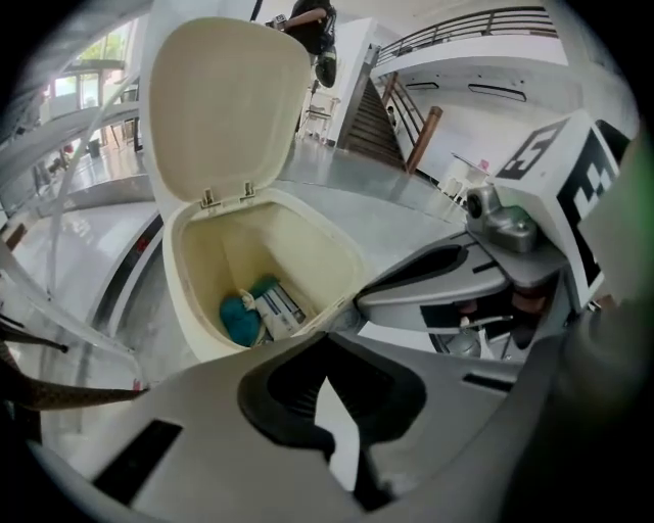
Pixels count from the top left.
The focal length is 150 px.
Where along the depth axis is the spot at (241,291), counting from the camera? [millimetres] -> 362mm
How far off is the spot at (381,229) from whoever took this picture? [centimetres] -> 65.4cm
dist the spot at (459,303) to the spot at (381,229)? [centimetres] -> 63.5cm
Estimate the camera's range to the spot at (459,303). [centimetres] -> 6.4cm
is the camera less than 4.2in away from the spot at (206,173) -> no
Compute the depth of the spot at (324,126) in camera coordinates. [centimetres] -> 188.4cm
